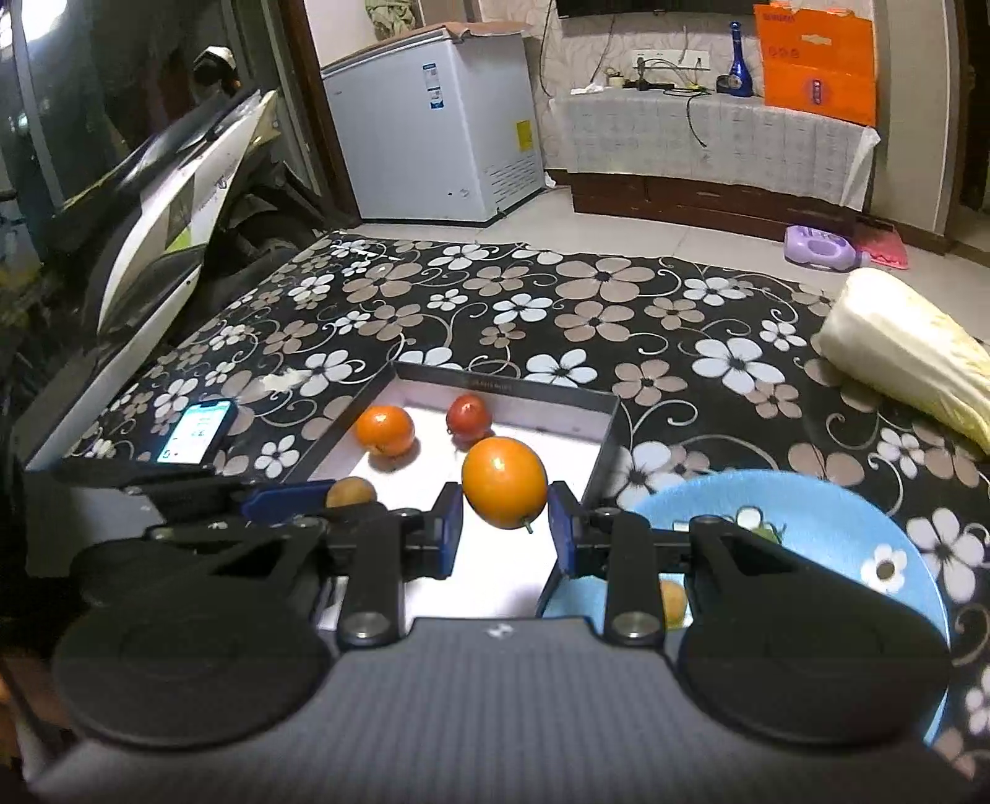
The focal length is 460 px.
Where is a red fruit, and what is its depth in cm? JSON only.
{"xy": [469, 420], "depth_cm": 29.9}
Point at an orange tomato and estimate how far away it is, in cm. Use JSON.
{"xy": [387, 431], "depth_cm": 29.5}
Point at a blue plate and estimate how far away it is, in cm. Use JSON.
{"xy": [820, 520], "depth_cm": 19.4}
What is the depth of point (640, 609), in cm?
6.0
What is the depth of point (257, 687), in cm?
3.7
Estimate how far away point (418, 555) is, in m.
0.094
